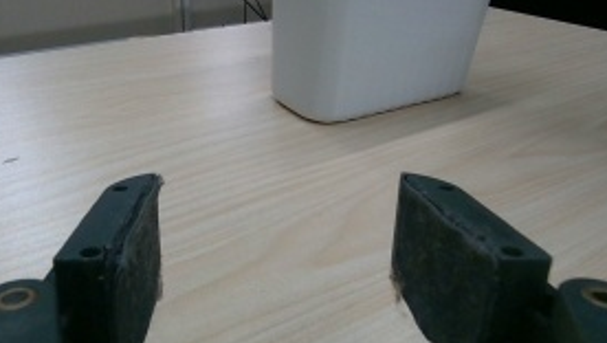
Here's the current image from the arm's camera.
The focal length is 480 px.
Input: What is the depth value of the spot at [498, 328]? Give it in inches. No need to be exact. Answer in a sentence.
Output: The spot at [498, 328] appears at a camera distance of 3 in.
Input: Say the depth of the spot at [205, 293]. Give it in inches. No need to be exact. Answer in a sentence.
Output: The camera is separated from the spot at [205, 293] by 7 in.
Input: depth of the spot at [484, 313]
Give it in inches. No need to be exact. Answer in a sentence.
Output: The spot at [484, 313] has a depth from the camera of 3 in.
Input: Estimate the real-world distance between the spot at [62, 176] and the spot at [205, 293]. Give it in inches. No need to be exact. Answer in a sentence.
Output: Going straight from the spot at [62, 176] to the spot at [205, 293] covers 4 in.
